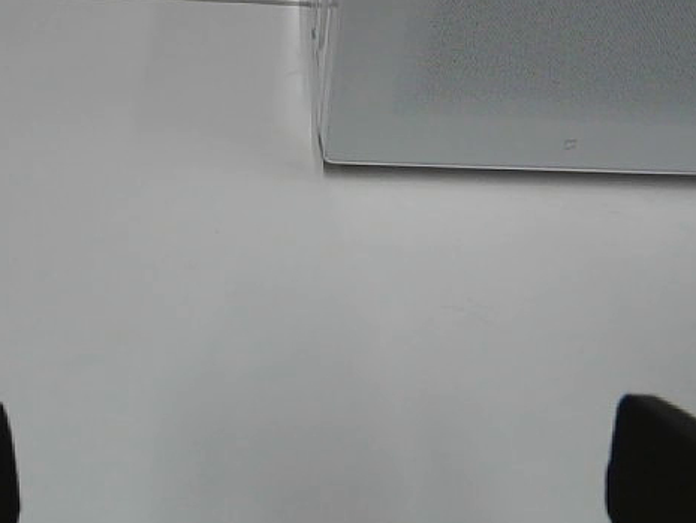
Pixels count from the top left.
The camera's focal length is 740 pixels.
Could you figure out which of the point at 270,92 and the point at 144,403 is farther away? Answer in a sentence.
The point at 270,92 is further.
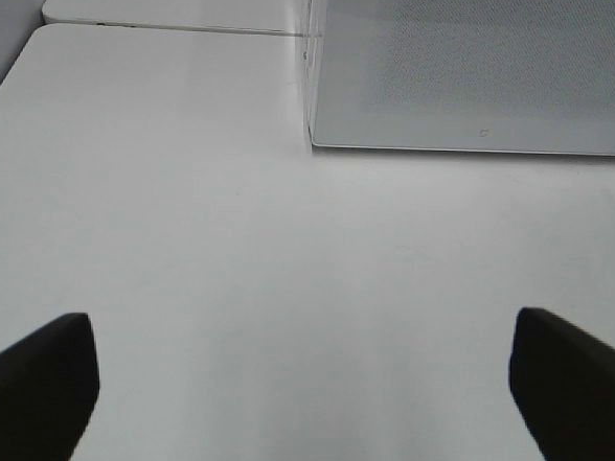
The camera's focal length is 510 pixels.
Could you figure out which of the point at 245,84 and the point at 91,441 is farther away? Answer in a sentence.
The point at 245,84 is further.
